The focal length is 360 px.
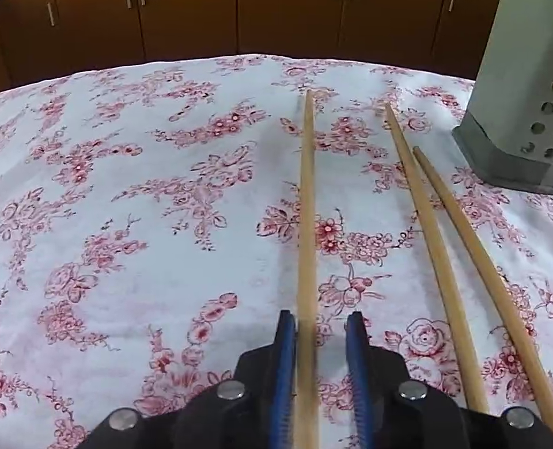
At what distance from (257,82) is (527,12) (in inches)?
7.68

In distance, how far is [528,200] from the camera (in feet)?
0.58

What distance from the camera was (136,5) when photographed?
107.8 cm

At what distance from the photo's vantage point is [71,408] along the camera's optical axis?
10.5 cm

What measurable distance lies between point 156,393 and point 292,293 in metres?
0.07

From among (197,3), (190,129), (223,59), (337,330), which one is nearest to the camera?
(337,330)

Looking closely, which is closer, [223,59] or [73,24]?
[223,59]

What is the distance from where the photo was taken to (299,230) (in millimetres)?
162

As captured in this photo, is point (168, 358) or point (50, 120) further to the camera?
point (50, 120)

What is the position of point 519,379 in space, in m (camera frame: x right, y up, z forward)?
(0.098, -0.064, 0.109)

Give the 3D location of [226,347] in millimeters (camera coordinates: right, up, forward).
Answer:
(-19, -45, 125)

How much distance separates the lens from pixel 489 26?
1.06 metres

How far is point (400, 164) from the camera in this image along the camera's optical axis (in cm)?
19.6

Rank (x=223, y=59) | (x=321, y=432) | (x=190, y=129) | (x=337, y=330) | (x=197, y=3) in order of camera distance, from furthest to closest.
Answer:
(x=197, y=3)
(x=223, y=59)
(x=190, y=129)
(x=337, y=330)
(x=321, y=432)

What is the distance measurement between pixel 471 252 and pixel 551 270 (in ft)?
0.17

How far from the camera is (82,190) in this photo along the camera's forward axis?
183 millimetres

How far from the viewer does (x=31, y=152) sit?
211mm

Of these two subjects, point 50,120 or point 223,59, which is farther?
point 223,59

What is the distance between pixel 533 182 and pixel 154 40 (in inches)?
55.07

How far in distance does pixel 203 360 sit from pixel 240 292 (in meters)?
0.03

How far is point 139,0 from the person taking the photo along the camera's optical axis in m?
1.07

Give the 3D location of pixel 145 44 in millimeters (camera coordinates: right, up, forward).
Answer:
(-538, 710, 1210)

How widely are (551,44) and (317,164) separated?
5.70 inches
